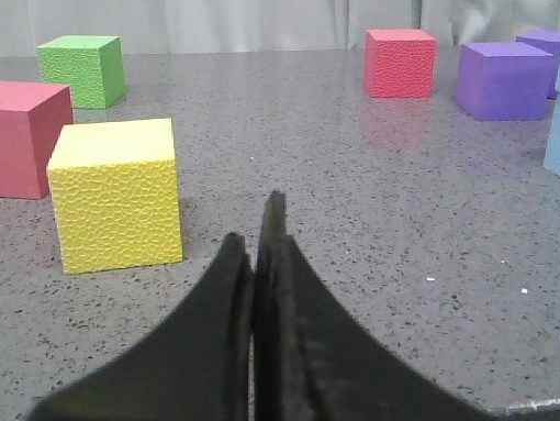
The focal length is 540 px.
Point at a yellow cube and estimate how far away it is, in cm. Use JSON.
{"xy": [113, 179], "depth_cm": 26.2}
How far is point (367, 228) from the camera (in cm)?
31.7
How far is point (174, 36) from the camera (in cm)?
76.4
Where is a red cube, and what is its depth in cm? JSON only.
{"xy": [1, 125], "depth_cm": 33.5}
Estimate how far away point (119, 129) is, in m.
0.30
